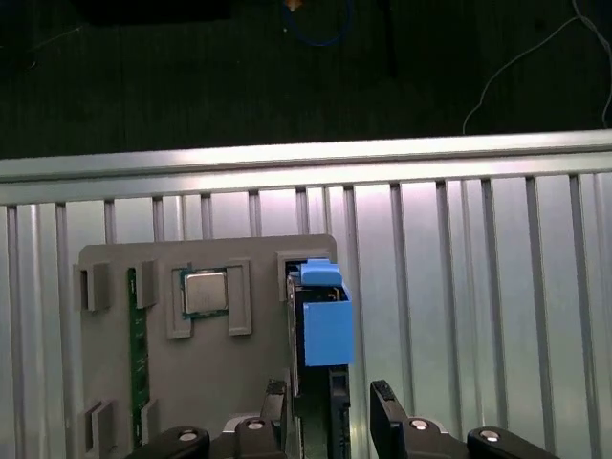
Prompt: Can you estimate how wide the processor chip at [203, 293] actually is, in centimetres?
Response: 3.2 centimetres

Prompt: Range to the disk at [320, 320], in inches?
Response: 6.1 inches

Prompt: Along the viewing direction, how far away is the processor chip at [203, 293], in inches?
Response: 11.5 inches

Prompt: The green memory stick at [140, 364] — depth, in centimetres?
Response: 28.6 centimetres

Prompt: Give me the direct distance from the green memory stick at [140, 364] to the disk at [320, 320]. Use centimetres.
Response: 19.6 centimetres

